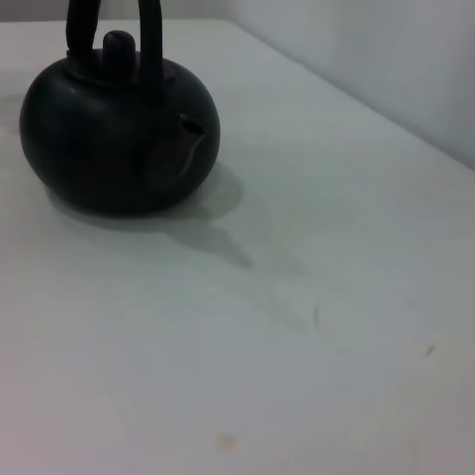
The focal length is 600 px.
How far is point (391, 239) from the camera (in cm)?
40.3
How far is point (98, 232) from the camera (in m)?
0.385
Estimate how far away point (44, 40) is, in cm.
70.9
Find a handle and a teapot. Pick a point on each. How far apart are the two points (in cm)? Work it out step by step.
Handle: pixel (150, 30), depth ≈ 34.2 cm
Teapot: pixel (120, 138), depth ≈ 35.0 cm
Difference in the image plane ≈ 6.3 cm
Depth difference = 35.0 - 34.2 = 0.8 cm
Total distance = √(difference in the image plane² + depth difference²) = √(6.3² + 0.8²) = 6.4 cm
